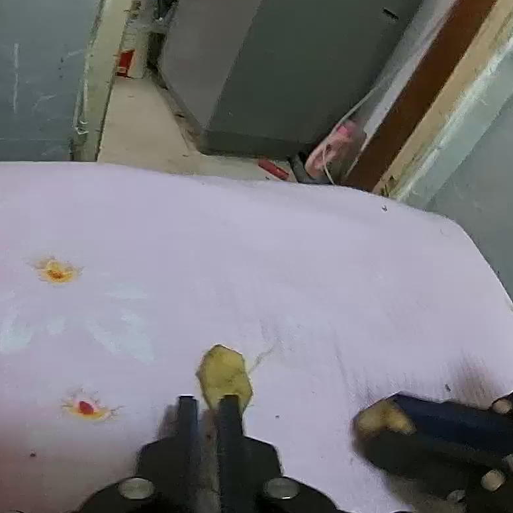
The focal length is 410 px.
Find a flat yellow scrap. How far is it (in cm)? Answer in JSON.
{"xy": [222, 372], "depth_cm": 13.3}
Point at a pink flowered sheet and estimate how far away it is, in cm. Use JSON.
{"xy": [1, 455], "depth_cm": 8.8}
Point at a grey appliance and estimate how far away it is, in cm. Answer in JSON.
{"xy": [292, 24], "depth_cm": 80.8}
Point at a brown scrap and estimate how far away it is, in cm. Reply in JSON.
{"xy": [381, 421], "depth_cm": 12.9}
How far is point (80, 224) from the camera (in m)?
0.15
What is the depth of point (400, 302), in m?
0.18
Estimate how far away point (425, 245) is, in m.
0.22
